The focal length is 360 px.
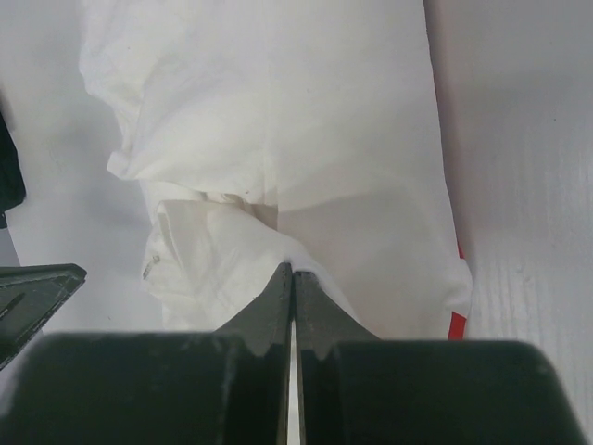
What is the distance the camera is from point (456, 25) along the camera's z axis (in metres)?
0.150

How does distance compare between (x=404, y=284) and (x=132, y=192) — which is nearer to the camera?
(x=404, y=284)

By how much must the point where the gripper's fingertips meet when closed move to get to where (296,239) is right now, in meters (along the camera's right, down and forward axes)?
(0.001, -0.011, 0.054)

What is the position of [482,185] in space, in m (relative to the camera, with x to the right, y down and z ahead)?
(0.082, -0.018, 0.160)

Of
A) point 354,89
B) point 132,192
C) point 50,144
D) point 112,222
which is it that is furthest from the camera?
point 50,144

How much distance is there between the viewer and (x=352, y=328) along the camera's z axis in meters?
0.082

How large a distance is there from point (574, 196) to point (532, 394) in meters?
0.146

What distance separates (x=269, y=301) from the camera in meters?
0.099

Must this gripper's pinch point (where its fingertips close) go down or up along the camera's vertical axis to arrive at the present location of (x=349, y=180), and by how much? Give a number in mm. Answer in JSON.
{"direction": "up", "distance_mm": 42}

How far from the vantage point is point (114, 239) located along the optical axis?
380 millimetres

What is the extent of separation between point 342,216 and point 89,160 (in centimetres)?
30.1

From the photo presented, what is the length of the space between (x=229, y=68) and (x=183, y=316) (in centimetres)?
17.6

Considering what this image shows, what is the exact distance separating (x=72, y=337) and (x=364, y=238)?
0.545ft

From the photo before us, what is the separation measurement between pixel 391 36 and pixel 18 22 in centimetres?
42.3

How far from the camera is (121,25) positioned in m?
0.244

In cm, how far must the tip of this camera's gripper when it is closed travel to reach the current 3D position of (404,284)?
6.8

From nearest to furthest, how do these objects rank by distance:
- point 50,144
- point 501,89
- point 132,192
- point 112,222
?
point 501,89, point 132,192, point 112,222, point 50,144

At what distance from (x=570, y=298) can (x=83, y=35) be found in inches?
13.41

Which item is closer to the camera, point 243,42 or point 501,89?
point 501,89

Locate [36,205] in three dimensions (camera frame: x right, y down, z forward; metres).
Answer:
(-0.360, -0.030, 0.493)

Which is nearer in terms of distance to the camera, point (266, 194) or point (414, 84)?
point (414, 84)

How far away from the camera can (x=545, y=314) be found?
159mm

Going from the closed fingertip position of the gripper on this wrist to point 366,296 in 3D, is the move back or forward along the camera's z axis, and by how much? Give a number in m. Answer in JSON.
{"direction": "forward", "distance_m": 0.045}

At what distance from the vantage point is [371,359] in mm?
32

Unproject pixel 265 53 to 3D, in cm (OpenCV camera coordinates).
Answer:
(-1.7, -9.0, 18.7)

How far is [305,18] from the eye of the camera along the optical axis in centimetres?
17.2

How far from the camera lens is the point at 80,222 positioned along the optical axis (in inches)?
16.63
